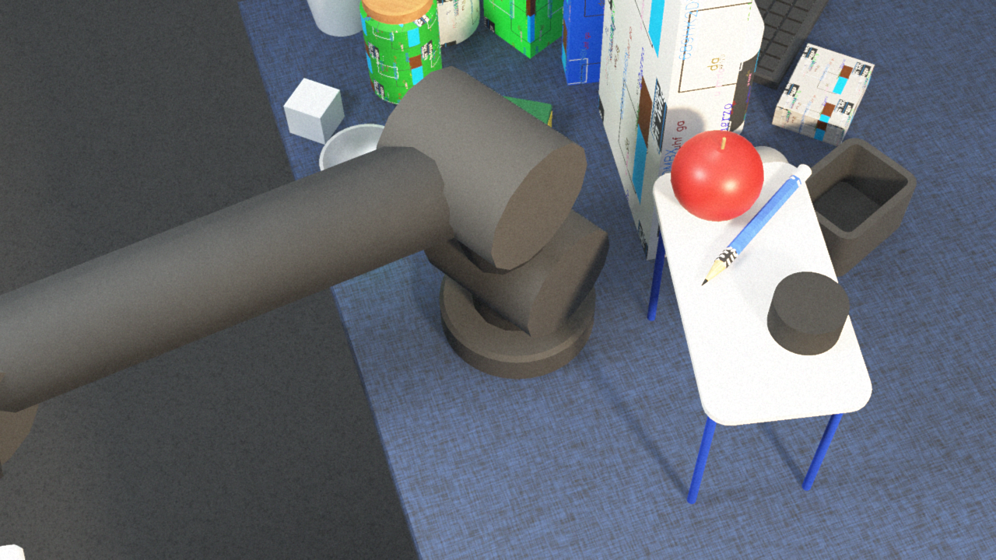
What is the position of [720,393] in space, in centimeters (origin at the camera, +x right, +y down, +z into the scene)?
(15.1, 7.7, 85.0)

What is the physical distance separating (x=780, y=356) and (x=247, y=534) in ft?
3.455

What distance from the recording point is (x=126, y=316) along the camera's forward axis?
819 millimetres

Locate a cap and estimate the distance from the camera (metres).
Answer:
(808,313), 0.851 metres

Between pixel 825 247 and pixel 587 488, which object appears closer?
pixel 825 247

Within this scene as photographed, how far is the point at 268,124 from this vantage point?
214.5cm

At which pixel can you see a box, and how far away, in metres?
[822, 95], 1.195 metres

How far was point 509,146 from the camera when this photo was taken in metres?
0.829

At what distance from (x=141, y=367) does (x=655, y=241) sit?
3.407 feet

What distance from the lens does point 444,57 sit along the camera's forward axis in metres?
1.271

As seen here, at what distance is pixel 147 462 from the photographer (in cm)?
178.5

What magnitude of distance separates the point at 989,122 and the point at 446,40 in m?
0.538

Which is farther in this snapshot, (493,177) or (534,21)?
(534,21)

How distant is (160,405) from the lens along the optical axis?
6.027ft

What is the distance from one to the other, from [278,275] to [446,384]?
0.855ft

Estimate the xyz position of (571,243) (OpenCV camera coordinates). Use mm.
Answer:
(56, -28, 951)

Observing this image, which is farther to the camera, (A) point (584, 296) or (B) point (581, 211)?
(B) point (581, 211)

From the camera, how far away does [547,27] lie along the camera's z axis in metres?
1.255

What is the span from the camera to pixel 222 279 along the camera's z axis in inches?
32.52
